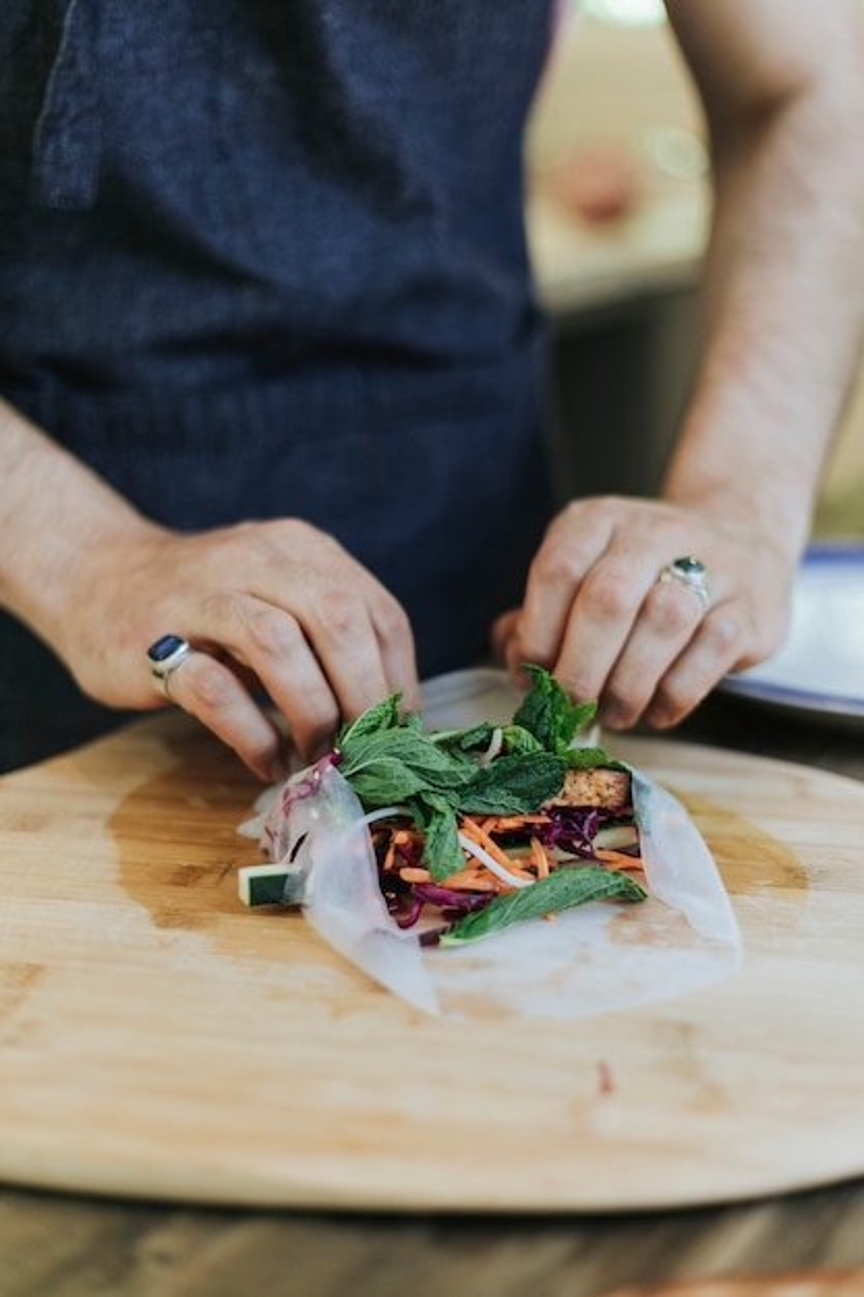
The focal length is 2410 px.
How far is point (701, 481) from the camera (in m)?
1.008
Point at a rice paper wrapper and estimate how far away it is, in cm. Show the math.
Pixel: (521, 952)
Opposite edges: (268, 844), (740, 952)
Size in pixels = √((740 − 268)² + (952 − 844)²) = 484 px
True size ≈ 16.2 cm
Distance from the camera = focal length × true size ÷ size in pixels = 2410 × 16.2 ÷ 484 = 80.7 cm
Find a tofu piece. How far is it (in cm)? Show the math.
Pixel: (593, 788)
Opposite edges: (543, 802), (628, 786)
Size in pixels = √((628 − 543)² + (802 − 786)²) = 86 px
True size ≈ 3.1 cm
Distance from the camera = focal length × true size ÷ size in pixels = 2410 × 3.1 ÷ 86 = 86.9 cm
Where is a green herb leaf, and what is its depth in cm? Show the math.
Pixel: (545, 900)
Opposite edges: (442, 935), (632, 879)
Size in pixels = √((632 − 442)² + (935 − 879)²) = 198 px
True size ≈ 6.7 cm
Distance from the camera = focal length × true size ÷ size in pixels = 2410 × 6.7 ÷ 198 = 81.6 cm
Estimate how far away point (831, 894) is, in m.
0.835
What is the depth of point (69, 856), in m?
0.863
